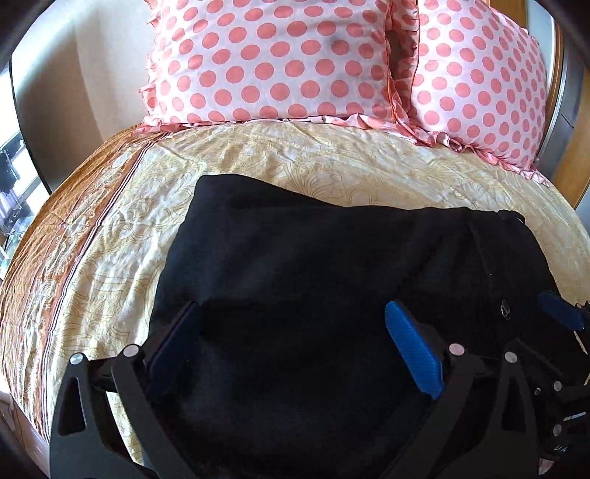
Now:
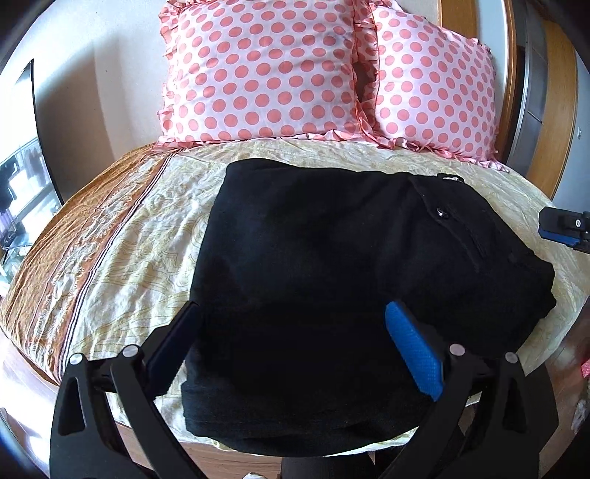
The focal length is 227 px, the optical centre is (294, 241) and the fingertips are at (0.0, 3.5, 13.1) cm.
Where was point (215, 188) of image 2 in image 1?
[184, 211]
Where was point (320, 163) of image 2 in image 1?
[340, 166]
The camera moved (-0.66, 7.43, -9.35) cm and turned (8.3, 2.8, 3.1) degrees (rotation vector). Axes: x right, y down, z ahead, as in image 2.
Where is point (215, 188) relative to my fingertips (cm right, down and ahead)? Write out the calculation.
Same point in image 1: (184, 211)
Lens distortion: small
Corrected for the turn = (184, 211) rotated by (-8.3, -2.8, -3.1) degrees = (170, 250)
Shift in y = 250 − 188 = 62 px
Pixels from centre = 250 − 241 = 9 px
Depth = (focal length × move down − pixels from centre × move ahead) / shift = (227 × 7.43 − 9 × (-9.35)) / 62 = (1686.61 − (-84.15)) / 62 = 1770.76 / 62 = 28.6 cm
Right of the camera ≈ -10.5 cm
Down from the camera ≈ -7.0 cm
Offset = (right, down, depth) − fingertips = (-10.5, -7.0, 28.6) − (0.0, 3.5, 13.1) = (-10.5, -10.5, 15.5) cm
Is that point where the fingertips would close? no
